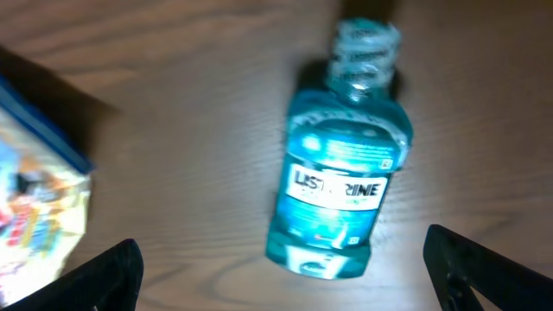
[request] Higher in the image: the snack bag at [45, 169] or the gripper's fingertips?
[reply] In the image, the snack bag at [45, 169] appears higher than the gripper's fingertips.
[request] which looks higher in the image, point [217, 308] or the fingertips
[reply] The fingertips are higher in the image.
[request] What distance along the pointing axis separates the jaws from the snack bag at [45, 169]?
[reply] 8.4cm in the pointing direction.
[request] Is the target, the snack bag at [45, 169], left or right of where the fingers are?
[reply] Should be left.
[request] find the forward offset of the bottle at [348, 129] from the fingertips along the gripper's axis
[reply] Roughly 6.7cm ahead of the tips.
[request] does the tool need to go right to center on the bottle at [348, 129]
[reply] yes
